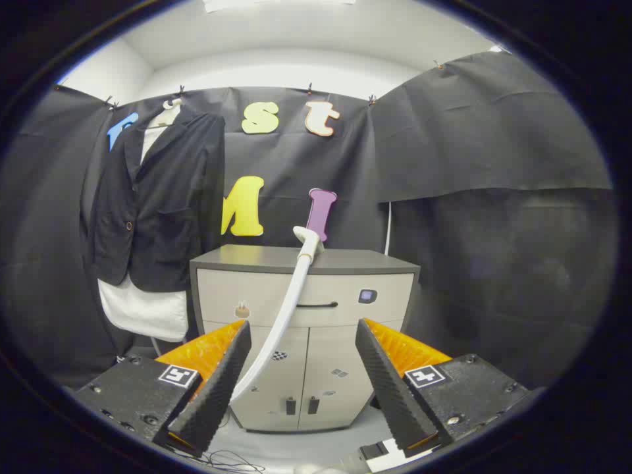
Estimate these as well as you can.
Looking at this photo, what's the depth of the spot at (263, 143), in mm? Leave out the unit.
976
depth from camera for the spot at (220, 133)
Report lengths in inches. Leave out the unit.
21.4
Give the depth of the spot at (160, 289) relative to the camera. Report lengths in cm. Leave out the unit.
46.8
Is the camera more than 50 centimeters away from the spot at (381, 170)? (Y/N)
Y
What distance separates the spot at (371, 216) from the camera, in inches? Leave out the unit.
44.4
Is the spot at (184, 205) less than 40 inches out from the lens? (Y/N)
Y
